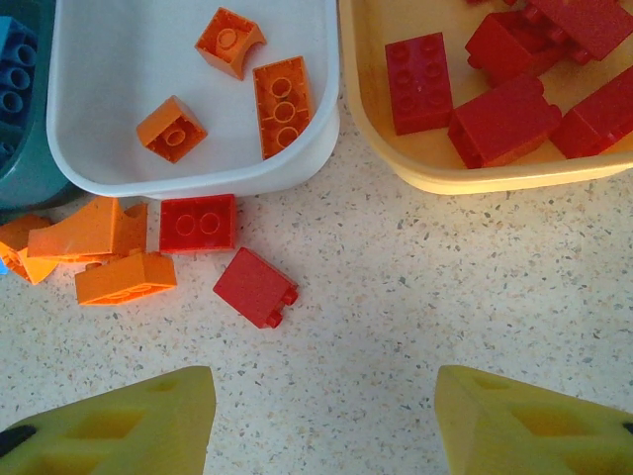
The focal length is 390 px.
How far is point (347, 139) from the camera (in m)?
0.24
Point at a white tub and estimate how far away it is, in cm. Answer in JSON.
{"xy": [110, 110], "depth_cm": 24.7}
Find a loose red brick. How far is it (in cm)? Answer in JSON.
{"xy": [255, 287], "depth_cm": 22.2}
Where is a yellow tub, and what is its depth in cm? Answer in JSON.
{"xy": [495, 177], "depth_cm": 15.1}
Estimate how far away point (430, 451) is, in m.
0.20
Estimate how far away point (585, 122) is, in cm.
17.7
